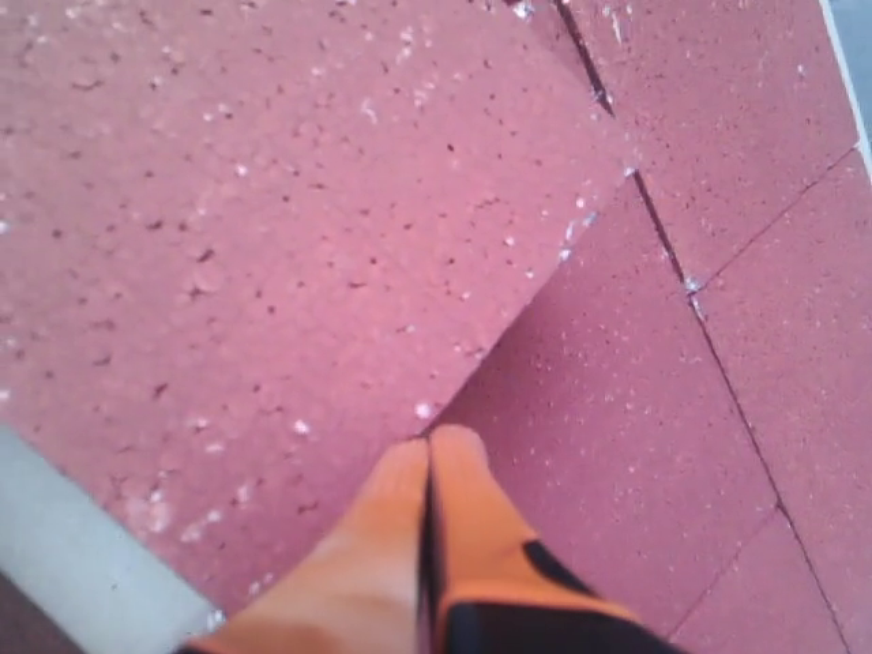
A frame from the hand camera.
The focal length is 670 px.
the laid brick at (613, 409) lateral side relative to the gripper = Right
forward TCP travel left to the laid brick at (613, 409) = 11.3cm
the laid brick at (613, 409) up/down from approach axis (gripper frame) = Down by 5.2cm
